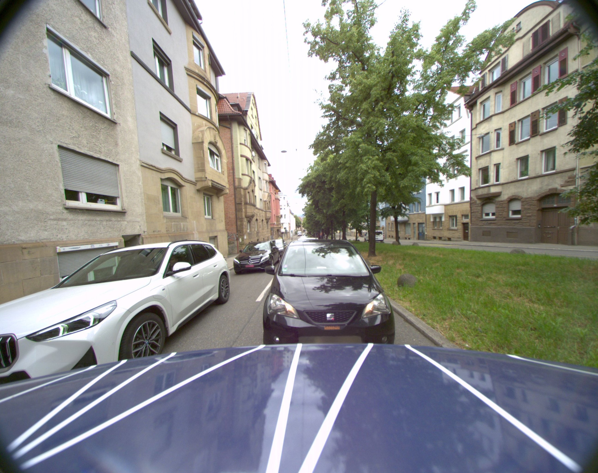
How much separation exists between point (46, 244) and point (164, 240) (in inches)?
173

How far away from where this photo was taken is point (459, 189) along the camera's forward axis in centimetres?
2473

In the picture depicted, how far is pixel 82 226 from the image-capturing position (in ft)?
20.6

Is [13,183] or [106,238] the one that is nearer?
[13,183]

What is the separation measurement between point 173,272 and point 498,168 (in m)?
30.8

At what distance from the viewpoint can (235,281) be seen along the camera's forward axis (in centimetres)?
889

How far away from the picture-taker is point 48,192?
217 inches

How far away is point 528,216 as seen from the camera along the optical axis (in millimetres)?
17210

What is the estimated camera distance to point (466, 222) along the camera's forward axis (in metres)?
23.8

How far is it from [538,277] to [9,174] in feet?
42.6

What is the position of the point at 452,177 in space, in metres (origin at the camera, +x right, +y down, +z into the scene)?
(5.62, -2.27, 7.74)

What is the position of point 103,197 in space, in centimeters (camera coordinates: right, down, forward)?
(-665, -139, 708)

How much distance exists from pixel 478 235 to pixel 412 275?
21.9 meters

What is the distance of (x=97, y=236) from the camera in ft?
22.1

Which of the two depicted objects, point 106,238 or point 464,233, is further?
point 464,233

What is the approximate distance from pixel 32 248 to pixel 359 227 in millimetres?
30927

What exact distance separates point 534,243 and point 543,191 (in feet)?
13.5

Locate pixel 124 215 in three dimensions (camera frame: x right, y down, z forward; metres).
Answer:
(-6.44, -0.84, 7.67)

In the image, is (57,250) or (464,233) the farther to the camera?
(464,233)

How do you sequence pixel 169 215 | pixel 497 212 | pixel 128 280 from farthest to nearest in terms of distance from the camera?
pixel 497 212 > pixel 169 215 > pixel 128 280

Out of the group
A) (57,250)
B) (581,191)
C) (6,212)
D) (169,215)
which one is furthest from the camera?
(169,215)

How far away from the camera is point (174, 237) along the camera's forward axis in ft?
34.7

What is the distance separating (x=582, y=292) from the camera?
399cm
